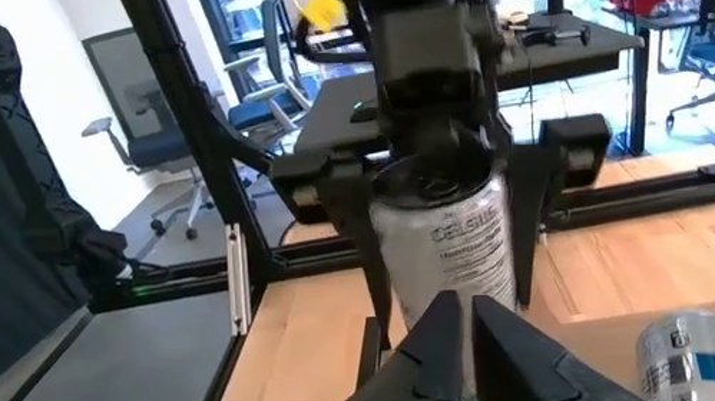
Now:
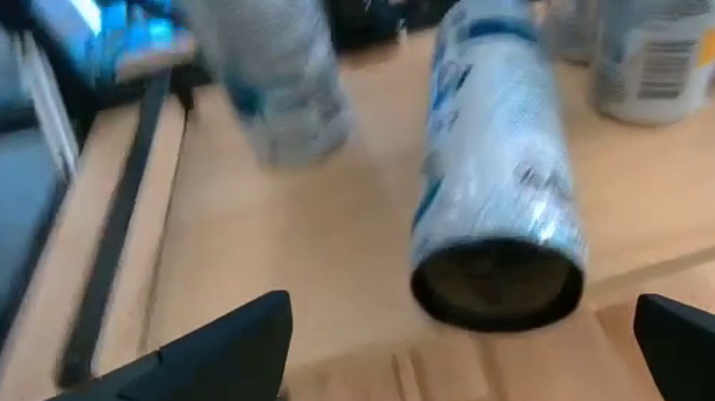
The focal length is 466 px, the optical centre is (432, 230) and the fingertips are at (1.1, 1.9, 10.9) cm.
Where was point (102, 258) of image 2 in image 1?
out of view
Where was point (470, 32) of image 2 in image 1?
[700, 369]
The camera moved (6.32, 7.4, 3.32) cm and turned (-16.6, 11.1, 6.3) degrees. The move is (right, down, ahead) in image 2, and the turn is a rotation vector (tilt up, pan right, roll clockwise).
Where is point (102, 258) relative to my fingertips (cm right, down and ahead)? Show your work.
In image 1: out of view, so can't triangulate
Depth ≈ 17.3 cm
Right of the camera ≈ -12.4 cm
Down from the camera ≈ 1.1 cm
Offset = (right, down, depth) − fingertips = (-12.4, 1.1, 17.3) − (1.1, 1.9, 10.9) = (-13.5, -0.8, 6.4) cm
If I closed now, would that point be between the fingertips? no
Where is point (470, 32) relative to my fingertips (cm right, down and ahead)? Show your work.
In image 1: (700, 369)
Lens distortion: small
With the camera's turn undone = (700, 369) rotated by (16.6, -11.1, -6.3) degrees = (589, 203)
Parallax in y = 203 − 32 = 171 px
Pixels from centre = 203 − 230 = -27 px
Depth = (focal length × move down − pixels from centre × move ahead) / parallax = (466 × 7.4 − (-27) × 3.32) / 171 = (3448.4 − (-89.64)) / 171 = 3538.04 / 171 = 20.7 cm
Right of the camera = (x − centre x) × depth / focal length = (470 − 432) × 20.7 / 466 = 1.7 cm
Down from the camera = (y − centre y) × depth / focal length = (32 − 230) × 20.7 / 466 = -8.8 cm
Offset = (right, down, depth) − fingertips = (1.7, -8.8, 20.7) − (1.1, 1.9, 10.9) = (0.6, -10.7, 9.8) cm
If I closed now, would that point be between the fingertips? no
